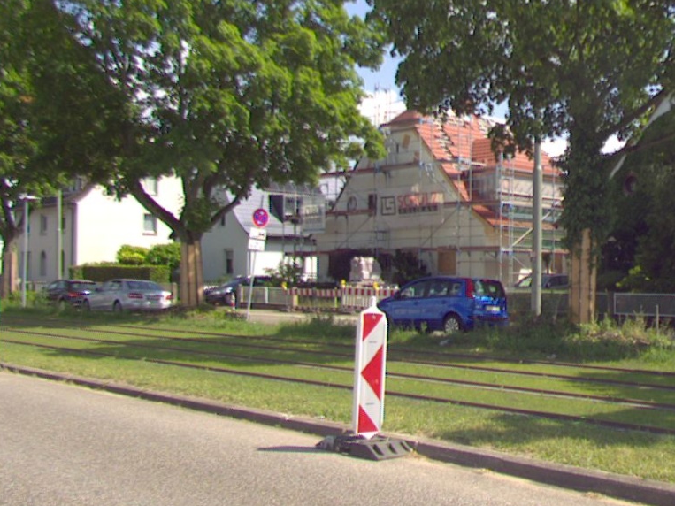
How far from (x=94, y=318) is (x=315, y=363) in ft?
59.4

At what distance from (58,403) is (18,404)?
415 mm

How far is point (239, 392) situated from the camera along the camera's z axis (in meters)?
11.7

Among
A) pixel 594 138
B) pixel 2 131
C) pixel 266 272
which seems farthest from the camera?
pixel 266 272

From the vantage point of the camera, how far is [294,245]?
50270 millimetres

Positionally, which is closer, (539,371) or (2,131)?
(539,371)

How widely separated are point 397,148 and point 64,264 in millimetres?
33853

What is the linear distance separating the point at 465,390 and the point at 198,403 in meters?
3.41

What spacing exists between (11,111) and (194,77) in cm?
1986

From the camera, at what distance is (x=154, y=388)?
1192cm

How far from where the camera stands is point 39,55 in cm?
3371

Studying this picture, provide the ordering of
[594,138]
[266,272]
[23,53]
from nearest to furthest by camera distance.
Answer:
[594,138]
[23,53]
[266,272]

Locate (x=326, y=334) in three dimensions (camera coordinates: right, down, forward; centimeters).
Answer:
(-19, 194, 2198)

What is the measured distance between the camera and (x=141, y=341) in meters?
22.8

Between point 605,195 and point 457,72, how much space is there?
13.3 ft

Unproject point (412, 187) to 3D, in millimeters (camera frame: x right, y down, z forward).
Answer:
(3713, -3128, 43066)

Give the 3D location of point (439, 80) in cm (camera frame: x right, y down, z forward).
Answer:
(220, -360, 1893)

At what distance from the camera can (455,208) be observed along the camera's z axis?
39319mm

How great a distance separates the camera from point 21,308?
39562 mm

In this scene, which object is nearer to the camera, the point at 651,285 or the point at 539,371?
the point at 539,371

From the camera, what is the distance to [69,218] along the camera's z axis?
68.8m

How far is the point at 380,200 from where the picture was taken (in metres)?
43.4
